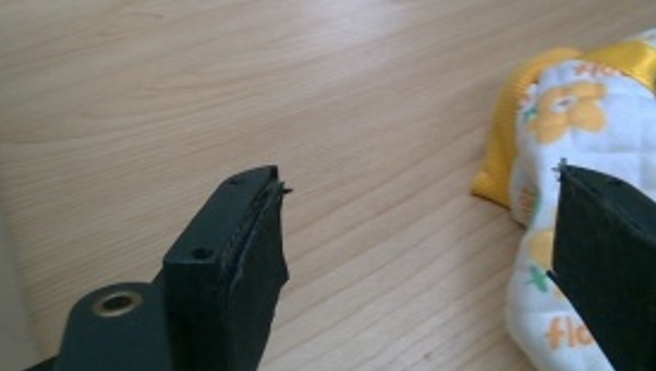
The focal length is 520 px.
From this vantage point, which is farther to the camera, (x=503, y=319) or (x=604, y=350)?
(x=503, y=319)

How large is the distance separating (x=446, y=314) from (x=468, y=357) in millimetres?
16

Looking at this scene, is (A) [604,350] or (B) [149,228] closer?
(A) [604,350]

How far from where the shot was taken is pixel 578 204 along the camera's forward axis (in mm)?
89

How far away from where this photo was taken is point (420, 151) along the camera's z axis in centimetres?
22.6

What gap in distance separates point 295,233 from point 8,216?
0.110 m

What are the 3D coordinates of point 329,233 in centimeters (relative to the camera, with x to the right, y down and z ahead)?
(0.1, 1.8, 20.3)

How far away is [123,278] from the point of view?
192mm

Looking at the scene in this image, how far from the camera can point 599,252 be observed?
0.271ft

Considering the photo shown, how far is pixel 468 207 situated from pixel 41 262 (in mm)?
162

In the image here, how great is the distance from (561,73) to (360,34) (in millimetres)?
122

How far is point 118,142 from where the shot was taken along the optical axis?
0.751ft

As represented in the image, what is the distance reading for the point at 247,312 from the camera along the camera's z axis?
7.9 centimetres

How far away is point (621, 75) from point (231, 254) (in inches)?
5.99

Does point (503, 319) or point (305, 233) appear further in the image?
point (305, 233)

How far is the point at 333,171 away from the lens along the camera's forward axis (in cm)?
22.0

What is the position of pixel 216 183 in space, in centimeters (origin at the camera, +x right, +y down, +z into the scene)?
(-4.5, -0.1, 21.6)

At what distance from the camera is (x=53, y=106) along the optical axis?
24.0 cm

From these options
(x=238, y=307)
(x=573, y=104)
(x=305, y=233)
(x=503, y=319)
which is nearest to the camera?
(x=238, y=307)

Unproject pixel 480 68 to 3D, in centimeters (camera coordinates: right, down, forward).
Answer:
(7.7, -6.0, 25.8)

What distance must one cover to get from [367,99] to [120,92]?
0.114 metres

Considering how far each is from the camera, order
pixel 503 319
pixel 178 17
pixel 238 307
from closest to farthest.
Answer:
1. pixel 238 307
2. pixel 503 319
3. pixel 178 17

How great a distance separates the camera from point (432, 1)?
29.0cm
